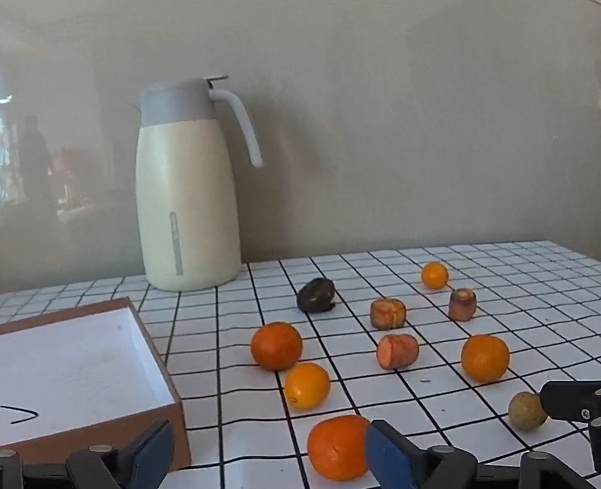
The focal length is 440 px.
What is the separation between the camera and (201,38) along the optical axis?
0.615 meters

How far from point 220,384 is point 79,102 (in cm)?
51.6

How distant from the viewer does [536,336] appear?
0.379 meters

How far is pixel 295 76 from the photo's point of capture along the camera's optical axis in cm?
65.1

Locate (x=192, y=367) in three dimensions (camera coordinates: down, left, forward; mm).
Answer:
(103, 92, 353)

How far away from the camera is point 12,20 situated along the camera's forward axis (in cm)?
54.4

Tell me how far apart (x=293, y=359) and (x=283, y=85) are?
46.0 cm

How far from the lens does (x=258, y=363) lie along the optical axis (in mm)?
355

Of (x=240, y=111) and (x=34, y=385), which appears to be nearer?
(x=34, y=385)

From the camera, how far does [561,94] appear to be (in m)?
0.736

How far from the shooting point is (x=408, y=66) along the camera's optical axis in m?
0.677

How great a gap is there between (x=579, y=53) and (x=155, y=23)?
2.657 feet

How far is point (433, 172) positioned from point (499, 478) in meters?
0.686

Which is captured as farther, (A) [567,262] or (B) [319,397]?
(A) [567,262]

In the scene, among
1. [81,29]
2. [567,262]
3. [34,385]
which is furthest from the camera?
[567,262]

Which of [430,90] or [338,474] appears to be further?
[430,90]

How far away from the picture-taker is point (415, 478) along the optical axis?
0.309 ft

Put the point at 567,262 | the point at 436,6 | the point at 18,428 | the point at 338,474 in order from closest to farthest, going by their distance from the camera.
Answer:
1. the point at 338,474
2. the point at 18,428
3. the point at 567,262
4. the point at 436,6

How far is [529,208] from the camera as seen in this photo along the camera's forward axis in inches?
30.18

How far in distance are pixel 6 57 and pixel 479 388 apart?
784 mm

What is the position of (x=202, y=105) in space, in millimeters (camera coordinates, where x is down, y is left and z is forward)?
(-177, 118, 523)

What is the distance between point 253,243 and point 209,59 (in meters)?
0.299

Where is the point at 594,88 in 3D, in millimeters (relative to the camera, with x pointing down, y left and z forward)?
(-364, -626, 747)
